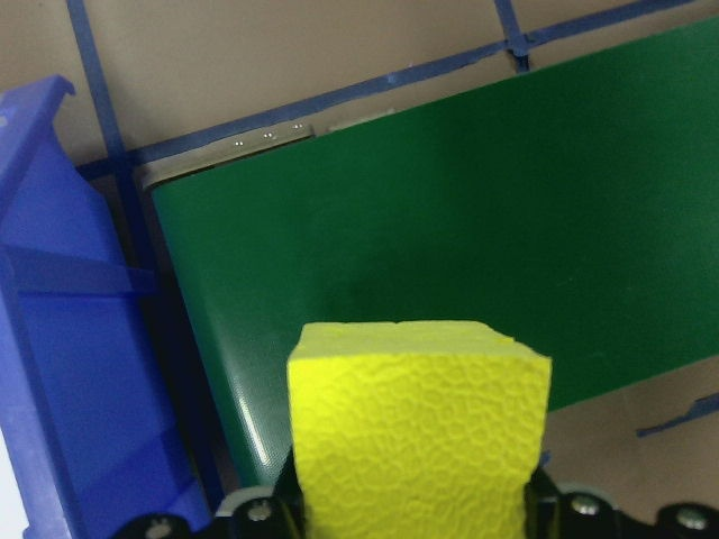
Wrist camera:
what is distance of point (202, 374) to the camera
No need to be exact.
12 in
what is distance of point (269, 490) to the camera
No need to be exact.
5 in
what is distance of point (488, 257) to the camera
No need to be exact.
9 in
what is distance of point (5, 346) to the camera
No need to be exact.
6 in
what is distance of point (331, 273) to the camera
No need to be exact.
9 in
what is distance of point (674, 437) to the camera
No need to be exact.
12 in
